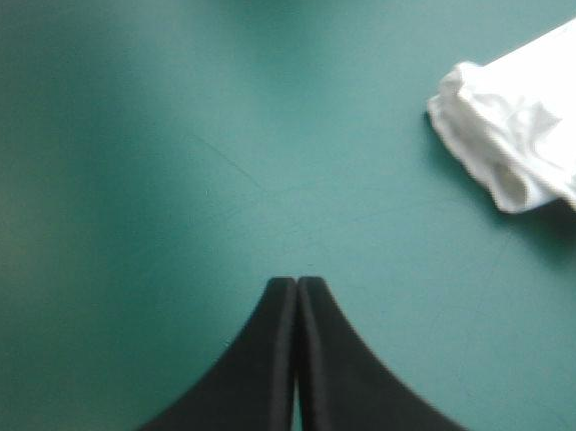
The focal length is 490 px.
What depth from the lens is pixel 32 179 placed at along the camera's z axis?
43.7 cm

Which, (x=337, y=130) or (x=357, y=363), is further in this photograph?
(x=337, y=130)

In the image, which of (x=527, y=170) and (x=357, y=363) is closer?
(x=357, y=363)

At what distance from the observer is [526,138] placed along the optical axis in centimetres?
41.1

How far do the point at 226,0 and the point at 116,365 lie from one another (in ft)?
1.20

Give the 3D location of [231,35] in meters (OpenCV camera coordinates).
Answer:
(-0.057, -0.182, 0.490)

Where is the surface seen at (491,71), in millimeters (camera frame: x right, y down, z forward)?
(191, -136, 459)

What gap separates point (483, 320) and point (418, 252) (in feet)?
0.23

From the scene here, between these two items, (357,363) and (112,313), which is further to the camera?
(112,313)

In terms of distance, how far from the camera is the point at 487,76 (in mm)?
444

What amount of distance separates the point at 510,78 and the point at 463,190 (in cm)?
12.1

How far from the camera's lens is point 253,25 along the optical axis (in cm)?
49.5

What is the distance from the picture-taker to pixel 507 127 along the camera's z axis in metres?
0.42

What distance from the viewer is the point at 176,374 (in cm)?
38.1

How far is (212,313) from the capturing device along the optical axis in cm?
39.6

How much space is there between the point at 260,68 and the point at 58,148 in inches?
7.85

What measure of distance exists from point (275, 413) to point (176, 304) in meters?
0.34

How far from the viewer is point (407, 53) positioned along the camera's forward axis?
1.577ft

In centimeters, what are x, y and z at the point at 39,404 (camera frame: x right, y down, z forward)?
(-18.0, 13.7, 37.5)

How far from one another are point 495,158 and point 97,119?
14.18 inches

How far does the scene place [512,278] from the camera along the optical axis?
15.86 inches
